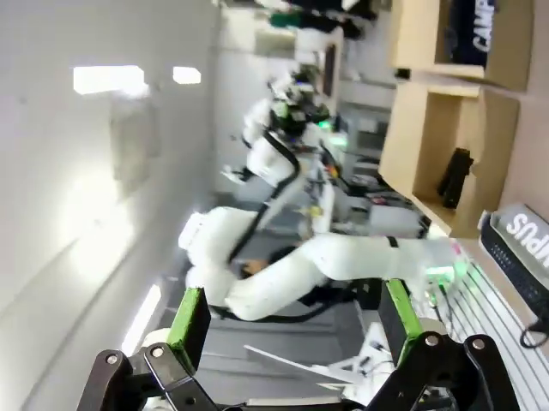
I'm trying to figure out how much farther back the point at column 192, row 163 is than the point at column 50, row 160. Any idea in cm? -> 322 centimetres
I'm trying to figure out how much farther back the point at column 437, row 236 is than the point at column 527, row 134. Any idea in cm? -> 48 centimetres
I'm trying to figure out how much farther back the point at column 189, row 123 is than the point at column 63, row 44. Any idea in cm? -> 298 centimetres
Camera distance of the point at column 400, row 265 in cm? -> 76 centimetres
Between the point at column 192, row 163 and the point at column 50, row 160, how far is it in cm? -> 325 centimetres
